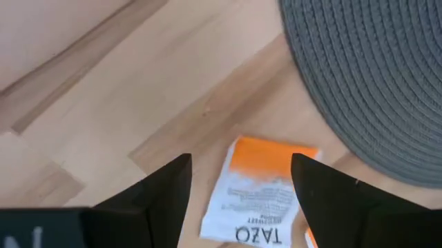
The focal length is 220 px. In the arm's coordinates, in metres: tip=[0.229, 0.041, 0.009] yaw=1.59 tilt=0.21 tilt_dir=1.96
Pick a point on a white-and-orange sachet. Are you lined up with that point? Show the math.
White-and-orange sachet: pixel (257, 196)
Spot straight below the gripper: (232, 147)
Gap right in the image ≈ 0.017 m
Gap up in the image ≈ -0.035 m
Image right, in the arm's axes = (cos(yaw), sin(yaw)) = (cos(1.59), sin(1.59)) = (-0.019, 1.000)
Image up, in the arm's axes = (-sin(yaw), cos(yaw)) = (-1.000, -0.019)
Move = gap right × image right + gap up × image up = 0.017 × (-0.019, 1.000) + (-0.035) × (-1.000, -0.019) = (0.035, 0.018) m
Target = tip + move = (0.229, 0.041) + (0.035, 0.018) = (0.264, 0.059) m
Distance to move = √(0.035² + 0.018²) = 0.039 m
Lined up (within 0.02 m)? 0.039 ≥ 0.02, so no
